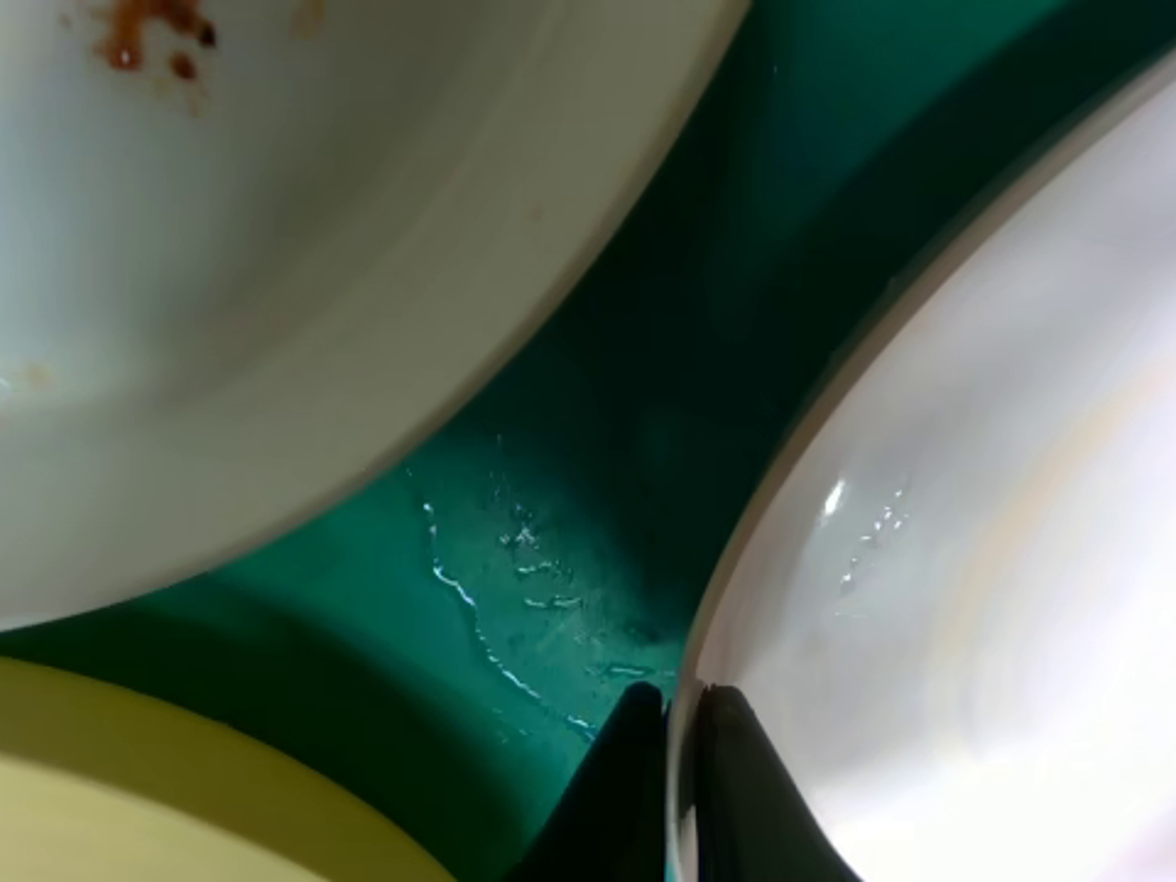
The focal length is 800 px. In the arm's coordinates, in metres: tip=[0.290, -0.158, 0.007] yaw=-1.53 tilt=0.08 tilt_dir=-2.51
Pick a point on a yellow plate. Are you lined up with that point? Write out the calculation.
Yellow plate: pixel (72, 782)
Where the gripper would land: (671, 657)
Error right in the picture: about -0.065 m
Error up in the picture: about 0.003 m
Picture right, in the arm's axes = (cos(yaw), sin(yaw)) = (cos(-1.53), sin(-1.53)) = (0.041, -0.999)
Picture up, in the arm's axes = (-sin(yaw), cos(yaw)) = (0.999, 0.041)
Move = error right * picture right + error up * picture up = -0.065 * (0.041, -0.999) + 0.003 * (0.999, 0.041) = (0.000, 0.065) m
Target = tip + move = (0.290, -0.158) + (0.000, 0.065) = (0.290, -0.093) m
Distance to move = sqrt(0.000^2 + 0.065^2) = 0.065 m
Lined up (within 0.02 m)? 0.065 >= 0.02, so no
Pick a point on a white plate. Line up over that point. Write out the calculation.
White plate: pixel (233, 258)
Where the gripper would land: (671, 657)
Error right in the picture: about -0.040 m
Error up in the picture: about 0.056 m
Picture right, in the arm's axes = (cos(yaw), sin(yaw)) = (cos(-1.53), sin(-1.53)) = (0.041, -0.999)
Picture up, in the arm's axes = (-sin(yaw), cos(yaw)) = (0.999, 0.041)
Move = error right * picture right + error up * picture up = -0.040 * (0.041, -0.999) + 0.056 * (0.999, 0.041) = (0.054, 0.042) m
Target = tip + move = (0.290, -0.158) + (0.054, 0.042) = (0.344, -0.116) m
Distance to move = sqrt(0.054^2 + 0.042^2) = 0.068 m
Already lined up (within 0.02 m)? 0.068 >= 0.02, so no
